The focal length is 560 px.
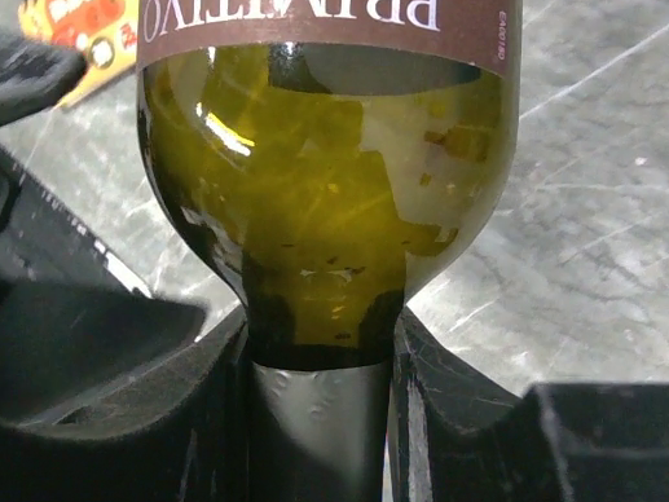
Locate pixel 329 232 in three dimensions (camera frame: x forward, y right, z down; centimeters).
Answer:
(9.2, -0.1, -0.3)

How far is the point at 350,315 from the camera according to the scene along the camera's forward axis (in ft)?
0.339

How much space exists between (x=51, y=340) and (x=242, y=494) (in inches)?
3.73

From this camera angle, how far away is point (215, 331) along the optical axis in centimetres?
11.8

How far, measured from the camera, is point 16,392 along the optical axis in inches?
6.51

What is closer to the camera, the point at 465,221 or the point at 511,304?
the point at 465,221

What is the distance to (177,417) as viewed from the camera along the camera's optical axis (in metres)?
0.074

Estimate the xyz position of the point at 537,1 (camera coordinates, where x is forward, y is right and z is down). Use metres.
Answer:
(0.279, 0.104, -0.127)

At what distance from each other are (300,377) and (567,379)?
0.237m

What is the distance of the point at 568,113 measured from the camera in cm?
28.0

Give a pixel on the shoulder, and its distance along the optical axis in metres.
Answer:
[325,189], 0.088 metres

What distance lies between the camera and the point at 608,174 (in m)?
0.276

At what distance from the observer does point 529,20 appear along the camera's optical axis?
0.282m

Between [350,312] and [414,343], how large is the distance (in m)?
0.014

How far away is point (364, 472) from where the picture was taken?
0.358ft

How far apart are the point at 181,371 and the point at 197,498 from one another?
0.83 inches

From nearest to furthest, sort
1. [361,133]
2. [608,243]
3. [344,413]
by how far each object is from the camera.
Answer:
[361,133] < [344,413] < [608,243]

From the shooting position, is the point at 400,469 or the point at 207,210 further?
the point at 400,469
